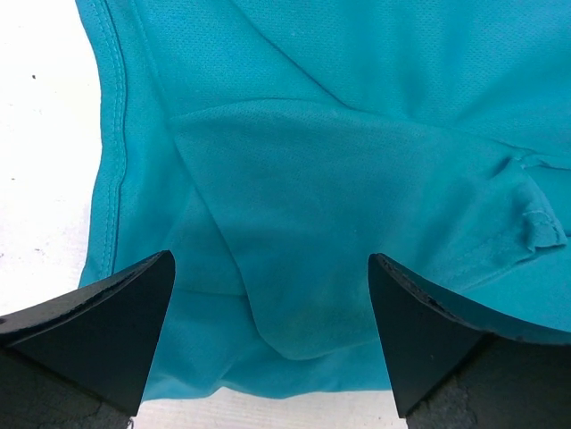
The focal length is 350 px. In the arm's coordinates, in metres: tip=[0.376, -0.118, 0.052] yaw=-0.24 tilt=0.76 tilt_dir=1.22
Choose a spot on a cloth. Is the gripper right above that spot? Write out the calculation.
Cloth: pixel (290, 138)
Going straight down, the gripper lands at: (268, 242)
Error right in the image ≈ 0.009 m
Error up in the image ≈ 0.050 m
Image right, in the arm's axes = (cos(yaw), sin(yaw)) = (cos(-0.24), sin(-0.24)) = (0.971, -0.238)
Image up, in the arm's axes = (-sin(yaw), cos(yaw)) = (0.238, 0.971)
Move = error right * image right + error up * image up = 0.009 * (0.971, -0.238) + 0.050 * (0.238, 0.971) = (0.021, 0.046) m
Target = tip + move = (0.376, -0.118) + (0.021, 0.046) = (0.397, -0.072) m
Distance to move = sqrt(0.021^2 + 0.046^2) = 0.051 m
Lined up (within 0.02 m)? 0.051 >= 0.02, so no
